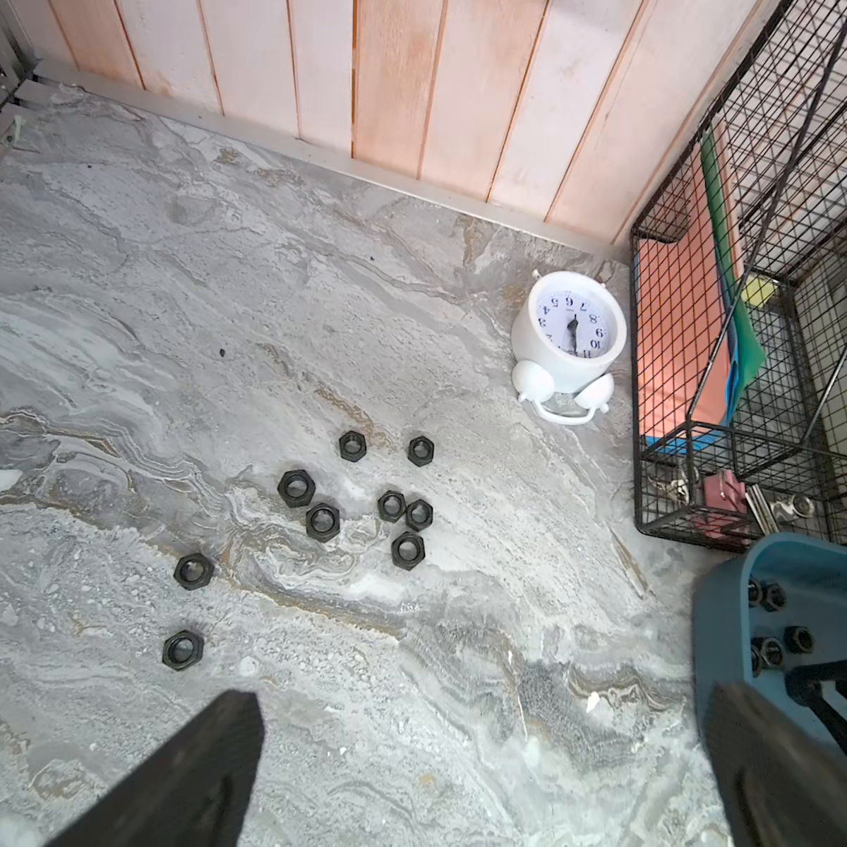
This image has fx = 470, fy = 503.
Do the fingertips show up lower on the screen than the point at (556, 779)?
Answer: No
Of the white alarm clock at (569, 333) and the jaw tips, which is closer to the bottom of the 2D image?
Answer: The jaw tips
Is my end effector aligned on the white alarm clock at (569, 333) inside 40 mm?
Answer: No
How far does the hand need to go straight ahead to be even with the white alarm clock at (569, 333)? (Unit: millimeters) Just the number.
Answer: 314
